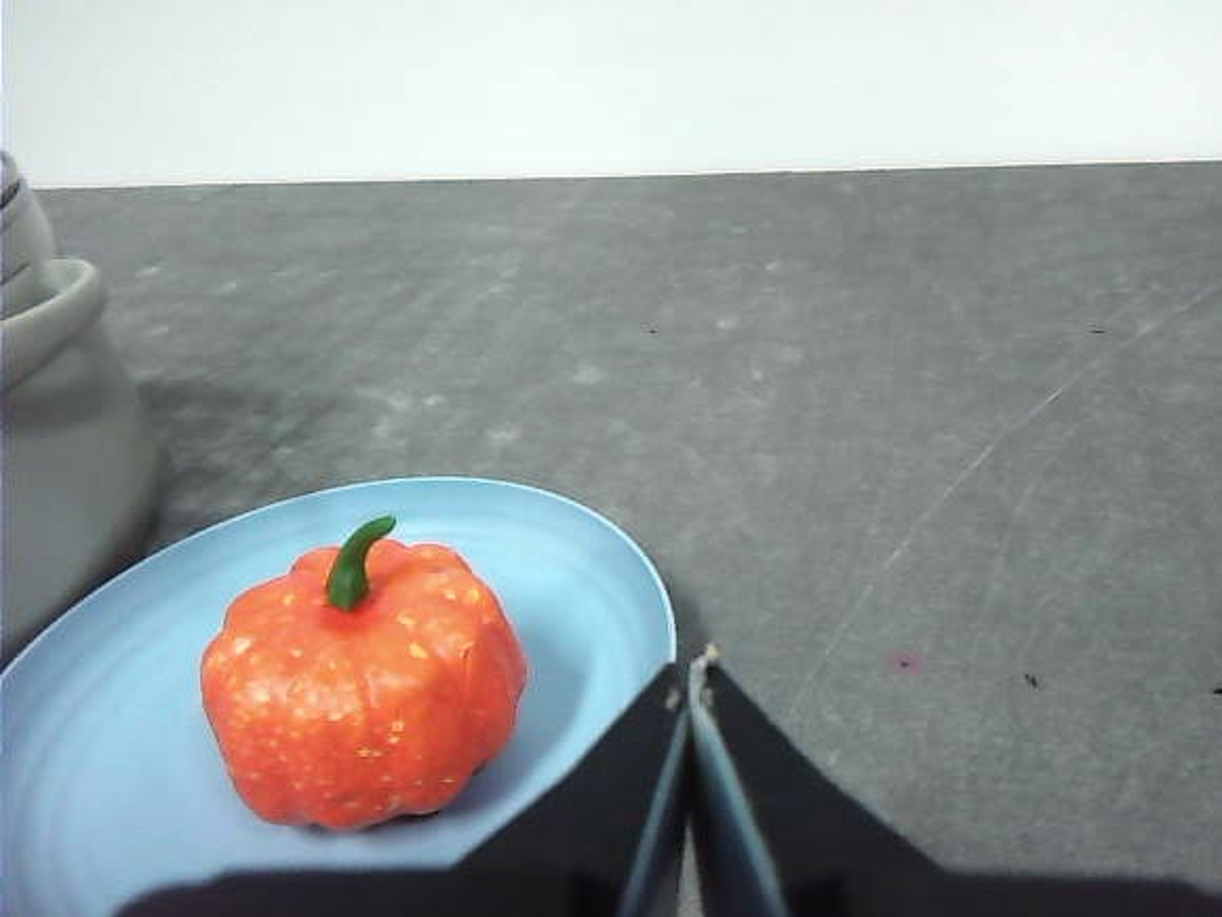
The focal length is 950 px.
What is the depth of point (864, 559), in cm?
33.4
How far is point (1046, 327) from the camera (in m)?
0.47
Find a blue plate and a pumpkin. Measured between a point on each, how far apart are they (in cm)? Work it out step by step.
Blue plate: pixel (569, 549), depth ~ 33.0 cm
Pumpkin: pixel (365, 686), depth ~ 22.6 cm
Gap in the image plane ~ 4.4 cm
Depth gap = 33.0 - 22.6 = 10.4 cm
Distance = sqrt(gap in the image plane**2 + depth gap**2) = sqrt(4.4**2 + 10.4**2) = 11.3 cm
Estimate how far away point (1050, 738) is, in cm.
26.6
